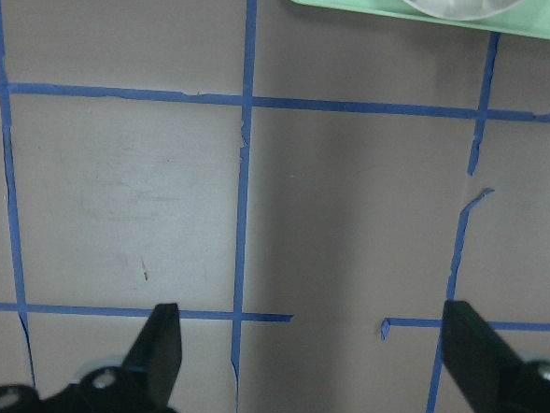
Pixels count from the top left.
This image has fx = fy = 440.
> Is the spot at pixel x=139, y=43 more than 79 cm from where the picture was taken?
Nope
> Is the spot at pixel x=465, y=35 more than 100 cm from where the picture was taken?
Nope
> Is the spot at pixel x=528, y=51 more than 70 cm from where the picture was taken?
Nope
